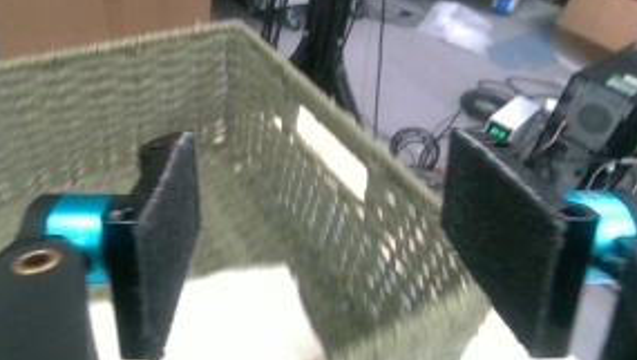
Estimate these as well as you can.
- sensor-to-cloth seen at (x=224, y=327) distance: 282 mm.
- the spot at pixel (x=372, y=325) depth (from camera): 310 mm.
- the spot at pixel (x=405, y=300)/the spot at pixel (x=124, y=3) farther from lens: The spot at pixel (x=124, y=3).
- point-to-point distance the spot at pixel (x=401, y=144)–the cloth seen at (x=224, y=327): 1317 mm.
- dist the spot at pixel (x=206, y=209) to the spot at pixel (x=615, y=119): 1264 mm.
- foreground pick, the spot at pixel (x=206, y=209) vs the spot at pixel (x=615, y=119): The spot at pixel (x=206, y=209).
